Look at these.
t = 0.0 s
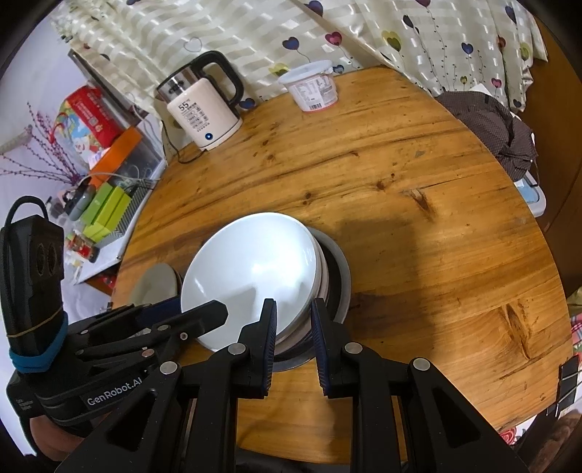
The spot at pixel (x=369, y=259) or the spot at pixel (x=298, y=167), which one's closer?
spot at pixel (x=369, y=259)
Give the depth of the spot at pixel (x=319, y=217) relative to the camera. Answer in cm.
25.3
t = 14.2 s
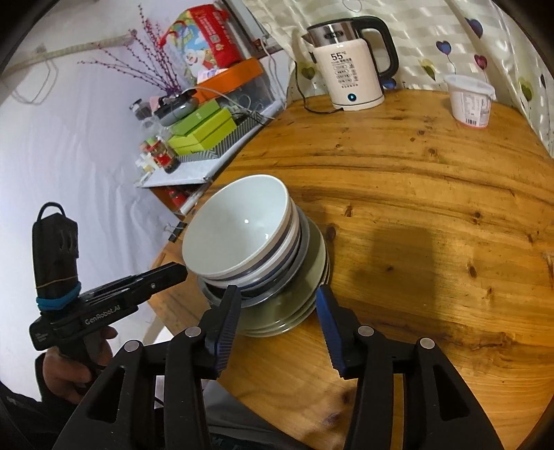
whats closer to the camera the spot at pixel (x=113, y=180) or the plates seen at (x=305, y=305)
plates seen at (x=305, y=305)
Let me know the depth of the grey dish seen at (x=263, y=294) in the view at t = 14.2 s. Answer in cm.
17.0
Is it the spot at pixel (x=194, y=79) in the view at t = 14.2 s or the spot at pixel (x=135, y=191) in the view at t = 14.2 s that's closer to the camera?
spot at pixel (x=194, y=79) in the view at t = 14.2 s
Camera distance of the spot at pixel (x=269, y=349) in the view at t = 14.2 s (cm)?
20.0
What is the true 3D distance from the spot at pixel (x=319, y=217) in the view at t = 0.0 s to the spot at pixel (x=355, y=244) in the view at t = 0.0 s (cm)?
5.9
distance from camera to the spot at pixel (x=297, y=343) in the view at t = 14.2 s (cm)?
19.2
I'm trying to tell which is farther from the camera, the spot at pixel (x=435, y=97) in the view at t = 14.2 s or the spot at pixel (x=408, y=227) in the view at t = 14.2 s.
spot at pixel (x=435, y=97) in the view at t = 14.2 s
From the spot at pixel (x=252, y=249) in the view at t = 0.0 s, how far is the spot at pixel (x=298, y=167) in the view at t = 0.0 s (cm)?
18.3
